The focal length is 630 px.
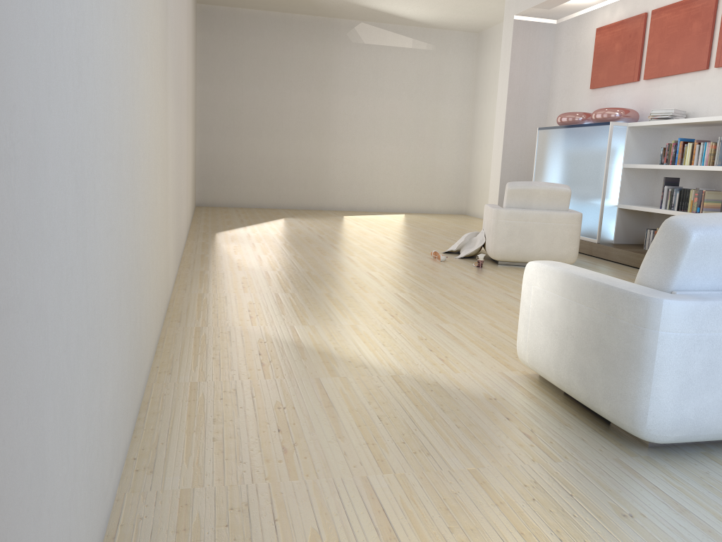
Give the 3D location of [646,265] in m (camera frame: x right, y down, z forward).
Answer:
(1.06, -0.02, 2.31)

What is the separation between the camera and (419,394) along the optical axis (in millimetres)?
2681

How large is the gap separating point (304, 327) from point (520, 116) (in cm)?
715

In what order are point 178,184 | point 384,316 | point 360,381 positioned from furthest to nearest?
point 178,184 → point 384,316 → point 360,381

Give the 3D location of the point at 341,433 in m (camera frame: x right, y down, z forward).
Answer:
(-0.07, 0.59, 2.25)

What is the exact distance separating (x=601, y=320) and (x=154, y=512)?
1660 millimetres

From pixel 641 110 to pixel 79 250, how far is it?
25.4 ft

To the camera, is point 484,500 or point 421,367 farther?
point 421,367

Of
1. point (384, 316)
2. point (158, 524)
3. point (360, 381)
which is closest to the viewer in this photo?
point (158, 524)

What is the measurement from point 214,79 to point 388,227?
4545 millimetres

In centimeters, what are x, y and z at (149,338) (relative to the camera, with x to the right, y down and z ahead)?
(-93, 29, 273)

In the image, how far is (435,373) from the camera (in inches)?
116

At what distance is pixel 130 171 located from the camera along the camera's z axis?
205 cm

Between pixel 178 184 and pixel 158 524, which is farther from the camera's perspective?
pixel 178 184

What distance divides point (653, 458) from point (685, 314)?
0.52m

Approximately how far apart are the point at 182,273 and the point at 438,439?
339 centimetres

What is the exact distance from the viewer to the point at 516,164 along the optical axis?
9.78m

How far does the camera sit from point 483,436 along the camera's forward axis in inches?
90.1

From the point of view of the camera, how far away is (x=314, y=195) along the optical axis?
12168 mm

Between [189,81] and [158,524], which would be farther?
[189,81]

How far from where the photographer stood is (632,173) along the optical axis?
23.9ft

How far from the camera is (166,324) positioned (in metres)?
3.57

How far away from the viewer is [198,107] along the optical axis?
11.4 metres
